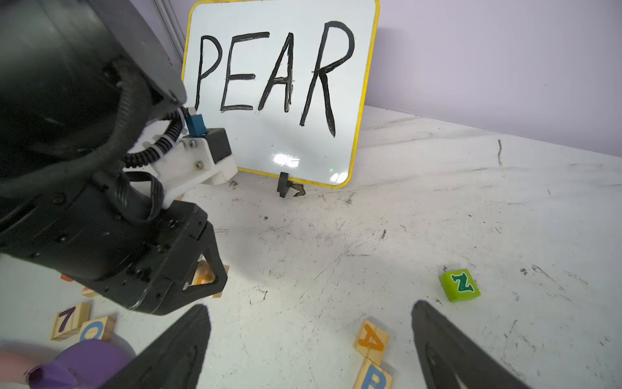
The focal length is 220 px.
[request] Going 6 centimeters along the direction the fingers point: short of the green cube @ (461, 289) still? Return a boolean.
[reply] true
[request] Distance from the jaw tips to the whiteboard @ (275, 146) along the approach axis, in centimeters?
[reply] 29.6 centimeters
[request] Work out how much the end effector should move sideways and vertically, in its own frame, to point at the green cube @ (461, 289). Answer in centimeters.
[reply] right: 17.8 centimeters / down: 12.2 centimeters
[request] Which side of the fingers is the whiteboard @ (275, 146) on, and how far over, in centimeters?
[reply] left: 5.6 centimeters
